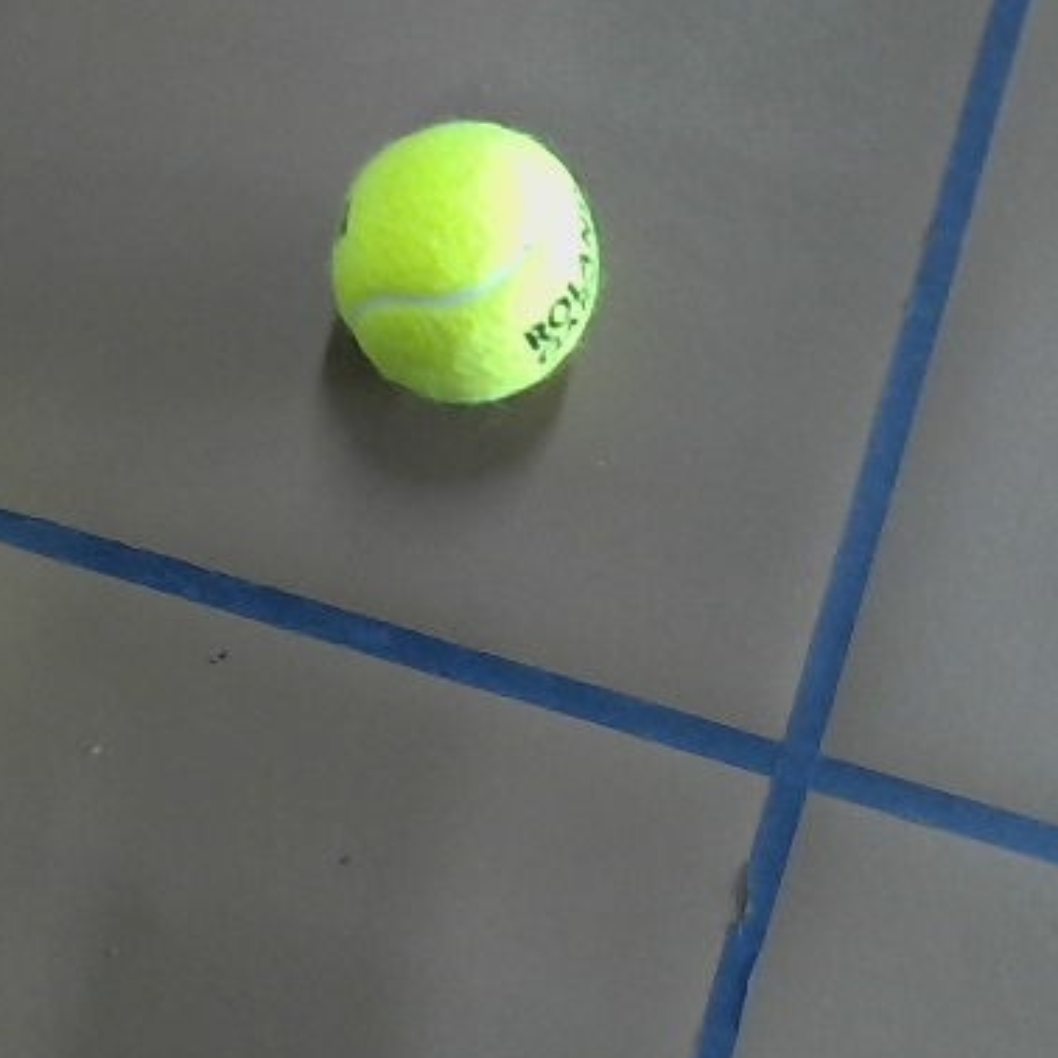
<question>Judging by the image, how wide do you think the tennis ball near (463, 267) is? Tell me briefly.</question>
<answer>Roughly 2.5 in.</answer>
<question>what is distance of the tennis ball near (463, 267) to the camera
Tell me briefly.</question>
<answer>It's about 11.8 in away.</answer>
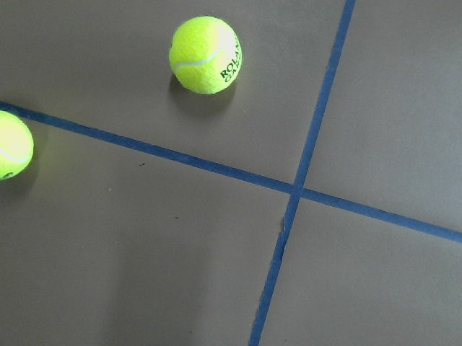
<question>what is distance of the tennis ball near (206, 52) to the camera
Tell me briefly.</question>
<answer>It's about 11.1 in away.</answer>
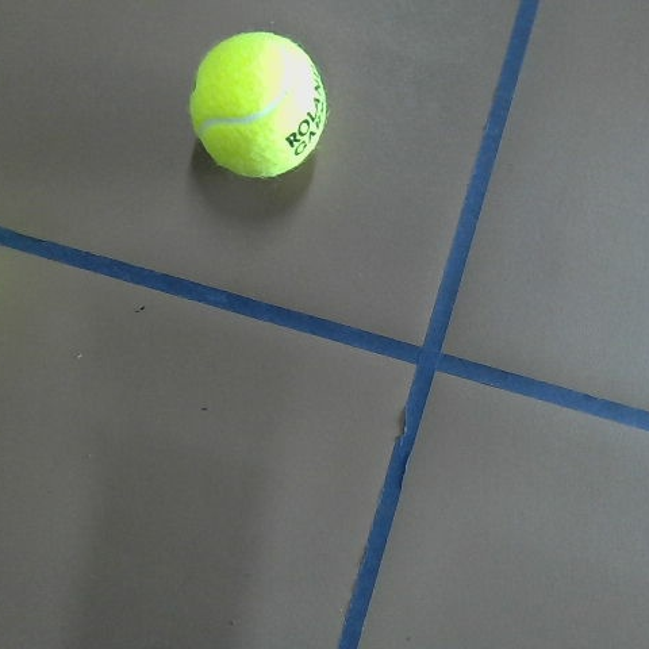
<question>what is distance of the tennis ball near (257, 102) to the camera
Tell me briefly.</question>
<answer>It's about 11.2 in away.</answer>
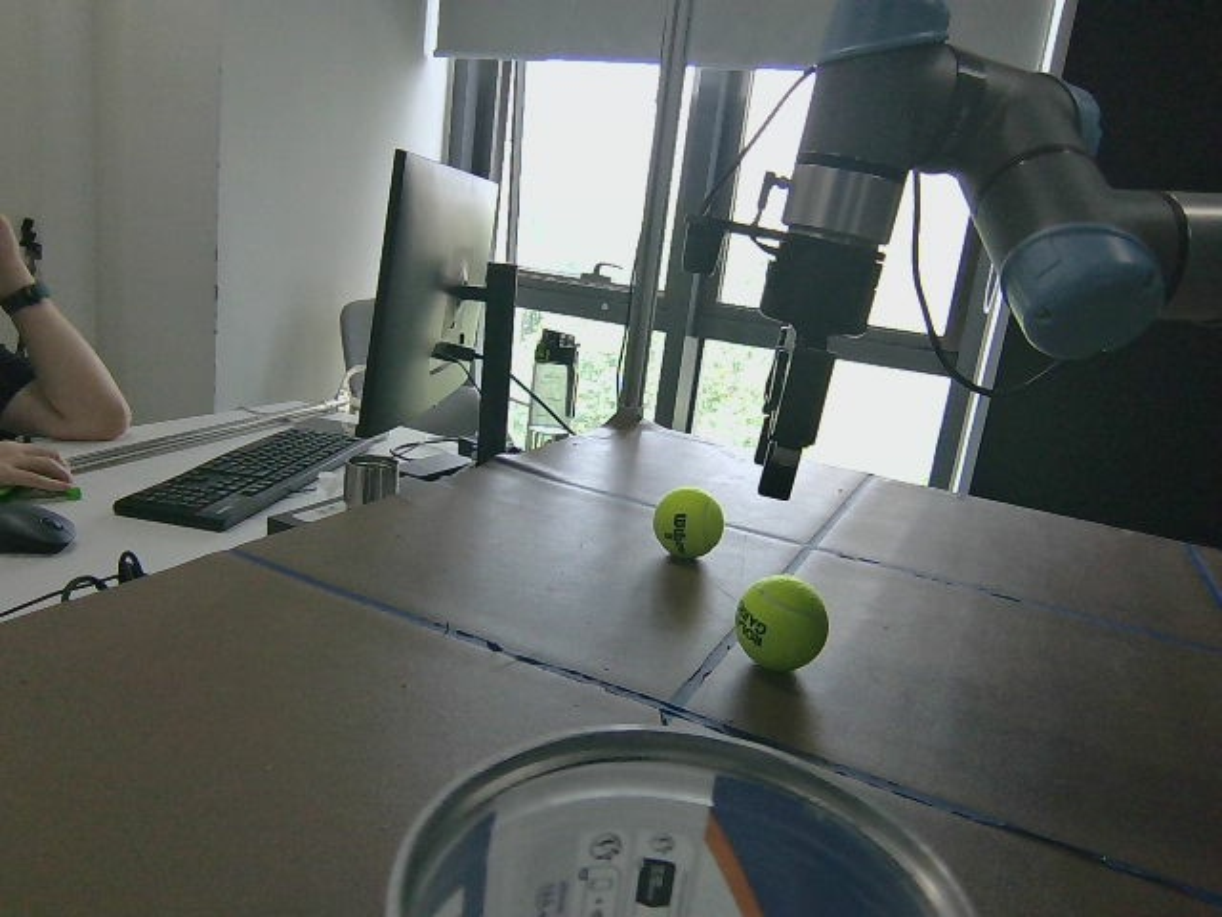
<question>what is distance of the tennis ball near (783, 616) to the camera
Tell me briefly.</question>
<answer>It's about 24.5 in away.</answer>
